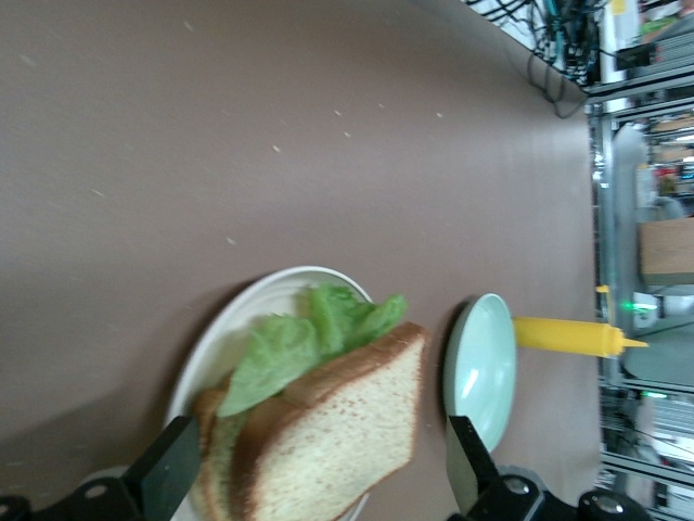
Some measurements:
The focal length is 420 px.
> Pick the farther one: the spot at (x=433, y=61) or the spot at (x=150, y=338).
spot at (x=433, y=61)
> How far would I have to move to get from the spot at (x=529, y=76) to the spot at (x=219, y=440) in a straight line? I need it in cm.
84
> As seen in the photo, which lies farther from the camera: the spot at (x=209, y=370) or the spot at (x=529, y=76)?
spot at (x=529, y=76)
> Which lies at a shorter distance from the camera: the spot at (x=526, y=91) or the spot at (x=219, y=440)?
spot at (x=219, y=440)
